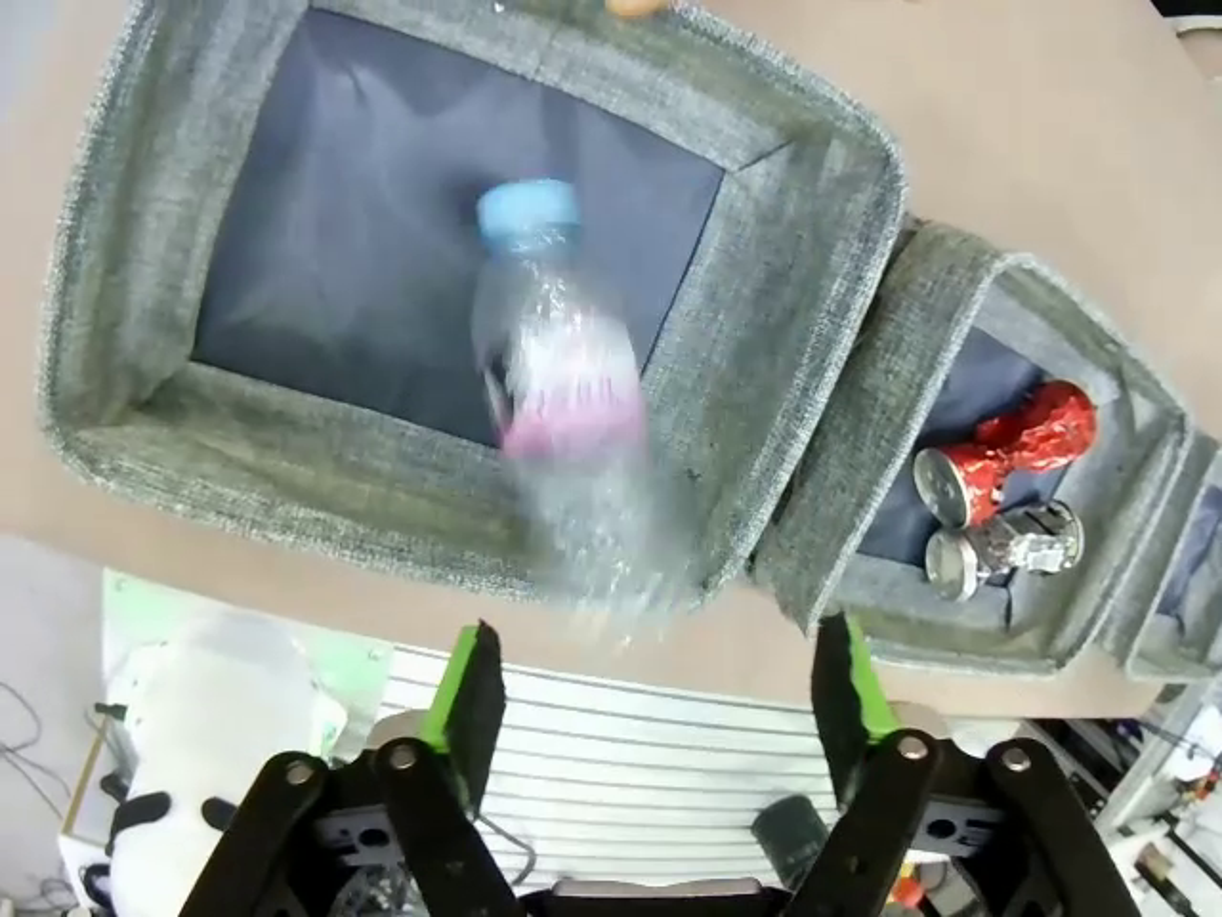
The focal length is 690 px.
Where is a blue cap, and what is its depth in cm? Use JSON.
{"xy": [516, 209], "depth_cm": 25.9}
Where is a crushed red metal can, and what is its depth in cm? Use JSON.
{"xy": [1051, 430], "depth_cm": 36.0}
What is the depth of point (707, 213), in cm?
30.2
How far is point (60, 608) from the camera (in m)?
1.134
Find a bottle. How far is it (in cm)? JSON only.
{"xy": [554, 344], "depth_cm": 25.1}
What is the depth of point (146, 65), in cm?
16.9
